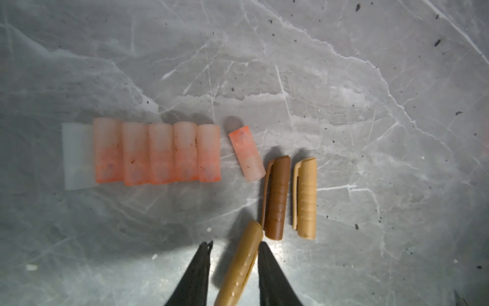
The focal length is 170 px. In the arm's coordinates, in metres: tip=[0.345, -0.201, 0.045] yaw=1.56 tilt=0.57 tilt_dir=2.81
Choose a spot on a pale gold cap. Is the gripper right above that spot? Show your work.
Pale gold cap: pixel (307, 198)
Spot straight below the gripper: (223, 231)
Gap right in the image ≈ 0.062 m
Gap up in the image ≈ 0.022 m
Image right, in the arm's axes = (cos(yaw), sin(yaw)) = (cos(1.56), sin(1.56)) = (0.011, 1.000)
Image up, in the arm's axes = (-sin(yaw), cos(yaw)) = (-1.000, 0.011)
Move = gap right × image right + gap up × image up = 0.062 × (0.011, 1.000) + 0.022 × (-1.000, 0.011) = (-0.021, 0.062) m
New position = tip + move = (0.345, -0.201) + (-0.021, 0.062) = (0.324, -0.139) m
Distance to move = √((-0.021)² + 0.062²) = 0.065 m
Lined up (within 0.02 m)? 0.065 ≥ 0.02, so no
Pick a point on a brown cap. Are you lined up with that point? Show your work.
Brown cap: pixel (276, 197)
Spot straight below the gripper: (223, 231)
Gap right in the image ≈ 0.038 m
Gap up in the image ≈ 0.023 m
Image right, in the arm's axes = (cos(yaw), sin(yaw)) = (cos(1.56), sin(1.56)) = (0.011, 1.000)
Image up, in the arm's axes = (-sin(yaw), cos(yaw)) = (-1.000, 0.011)
Move = gap right × image right + gap up × image up = 0.038 × (0.011, 1.000) + 0.023 × (-1.000, 0.011) = (-0.023, 0.038) m
New position = tip + move = (0.345, -0.201) + (-0.023, 0.038) = (0.322, -0.163) m
Distance to move = √((-0.023)² + 0.038²) = 0.044 m
Lined up (within 0.02 m)? 0.044 ≥ 0.02, so no
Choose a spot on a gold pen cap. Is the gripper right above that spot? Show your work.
Gold pen cap: pixel (242, 262)
Spot straight below the gripper: (223, 231)
Gap right in the image ≈ 0.012 m
Gap up in the image ≈ -0.019 m
Image right, in the arm's axes = (cos(yaw), sin(yaw)) = (cos(1.56), sin(1.56)) = (0.011, 1.000)
Image up, in the arm's axes = (-sin(yaw), cos(yaw)) = (-1.000, 0.011)
Move = gap right × image right + gap up × image up = 0.012 × (0.011, 1.000) + (-0.019) × (-1.000, 0.011) = (0.019, 0.012) m
New position = tip + move = (0.345, -0.201) + (0.019, 0.012) = (0.364, -0.189) m
Distance to move = √(0.019² + 0.012²) = 0.022 m
Lined up (within 0.02 m)? 0.022 ≥ 0.02, so no
